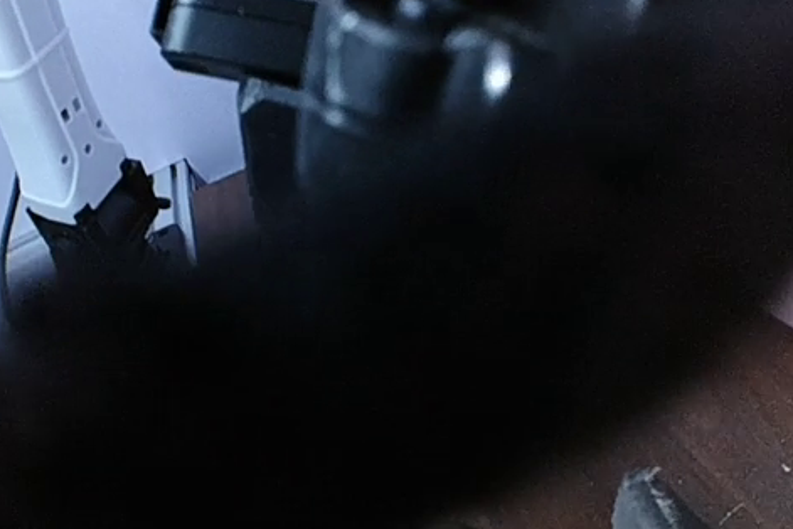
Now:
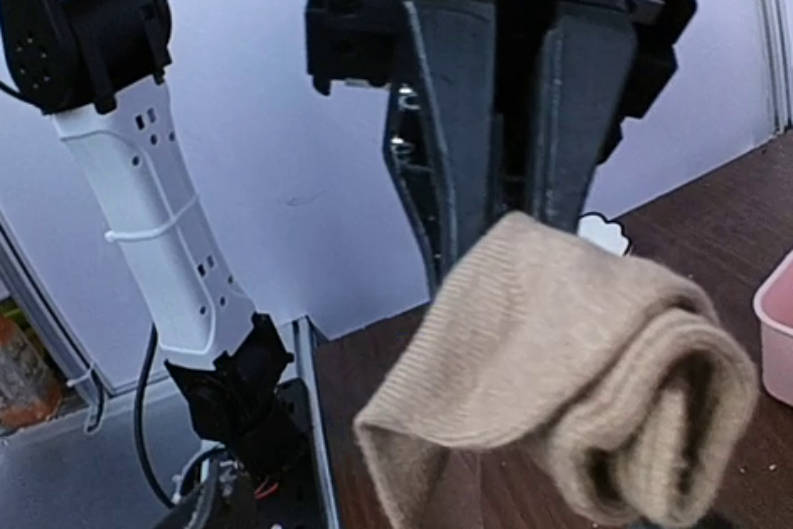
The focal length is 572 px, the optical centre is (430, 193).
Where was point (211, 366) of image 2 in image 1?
[71, 220]
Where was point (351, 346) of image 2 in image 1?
[230, 188]
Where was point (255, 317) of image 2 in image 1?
[124, 164]
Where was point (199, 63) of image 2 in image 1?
out of view
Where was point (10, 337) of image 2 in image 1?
out of view
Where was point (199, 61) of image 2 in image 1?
out of view
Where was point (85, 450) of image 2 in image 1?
out of view
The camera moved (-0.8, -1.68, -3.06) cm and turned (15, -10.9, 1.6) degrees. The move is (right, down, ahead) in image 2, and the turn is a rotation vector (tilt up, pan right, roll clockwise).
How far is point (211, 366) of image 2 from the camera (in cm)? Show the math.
Same point in image 1: (71, 220)
Lens distortion: too large to triangulate
Depth by eye ≈ 35.9 cm
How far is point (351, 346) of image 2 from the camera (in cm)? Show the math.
Same point in image 1: (230, 188)
Lens distortion: too large to triangulate
Depth by eye ≈ 59.5 cm
